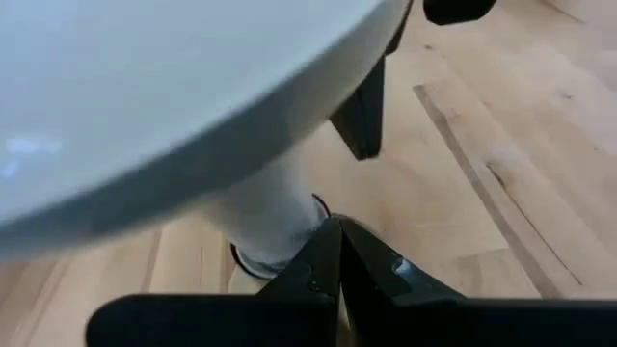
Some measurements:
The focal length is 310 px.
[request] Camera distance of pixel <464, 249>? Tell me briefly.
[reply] Roughly 17.9 cm from the viewpoint.
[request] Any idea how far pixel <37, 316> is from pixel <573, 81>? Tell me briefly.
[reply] ~42.6 cm
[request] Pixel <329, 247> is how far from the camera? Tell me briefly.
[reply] About 8.0 cm from the camera.
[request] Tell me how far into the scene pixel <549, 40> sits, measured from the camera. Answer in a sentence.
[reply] It's about 28.6 cm away.
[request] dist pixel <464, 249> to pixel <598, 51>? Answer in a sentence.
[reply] I get 23.1 cm.
